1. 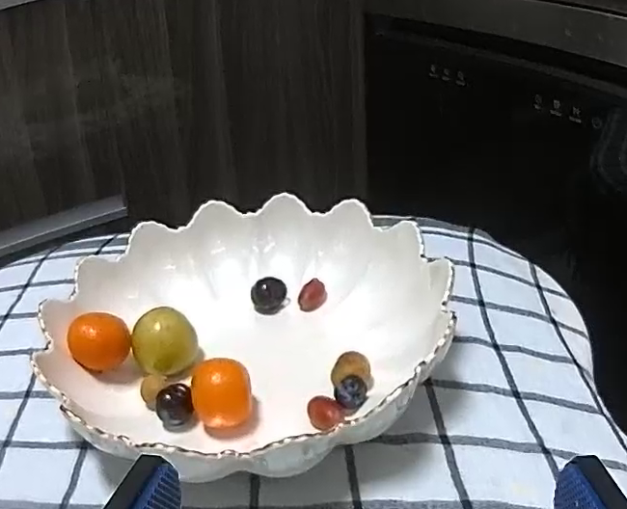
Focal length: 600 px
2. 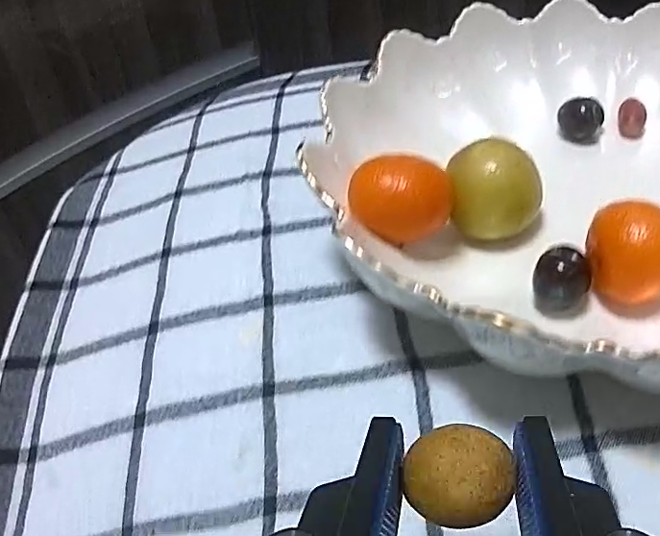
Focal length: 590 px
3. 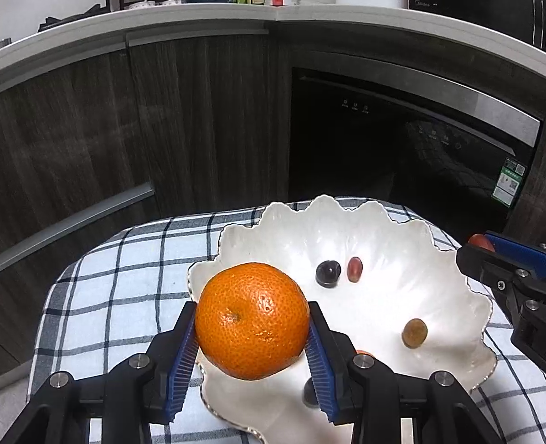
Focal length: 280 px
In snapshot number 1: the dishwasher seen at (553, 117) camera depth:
24.0 inches
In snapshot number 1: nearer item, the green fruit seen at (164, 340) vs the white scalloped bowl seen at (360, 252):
The green fruit
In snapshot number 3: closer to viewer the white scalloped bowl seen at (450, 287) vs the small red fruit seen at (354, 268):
The white scalloped bowl
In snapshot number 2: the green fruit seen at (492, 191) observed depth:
10.0 inches
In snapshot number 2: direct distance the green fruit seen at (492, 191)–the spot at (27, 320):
10.2 inches
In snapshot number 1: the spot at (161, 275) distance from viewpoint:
19.1 inches
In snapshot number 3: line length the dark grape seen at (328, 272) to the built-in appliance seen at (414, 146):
15.1 inches
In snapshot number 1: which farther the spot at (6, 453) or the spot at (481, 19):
The spot at (481, 19)
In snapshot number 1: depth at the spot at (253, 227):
20.1 inches
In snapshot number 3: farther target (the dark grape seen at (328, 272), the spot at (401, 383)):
The dark grape seen at (328, 272)
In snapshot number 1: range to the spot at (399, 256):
17.5 inches
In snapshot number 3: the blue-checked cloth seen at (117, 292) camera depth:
11.3 inches
